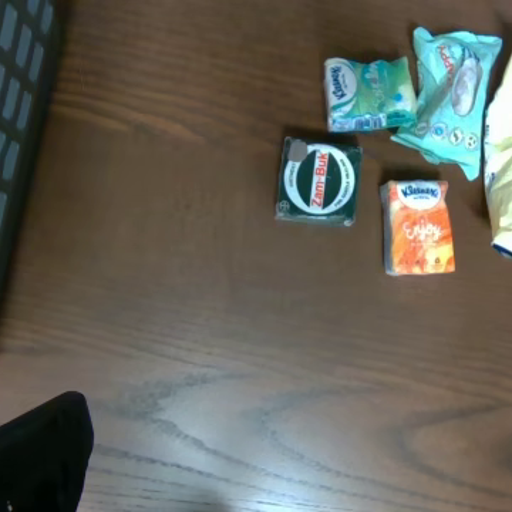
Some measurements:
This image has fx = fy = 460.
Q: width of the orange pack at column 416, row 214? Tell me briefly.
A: The width of the orange pack at column 416, row 214 is 5.2 centimeters.
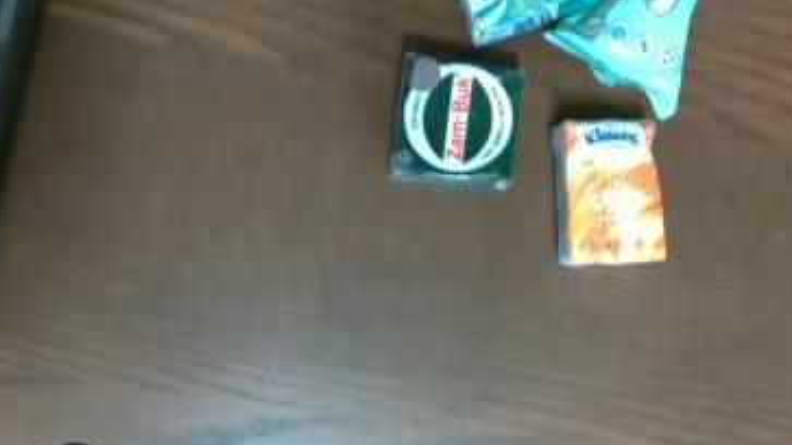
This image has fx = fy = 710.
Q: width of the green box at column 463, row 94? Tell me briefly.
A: The width of the green box at column 463, row 94 is 6.0 centimeters.
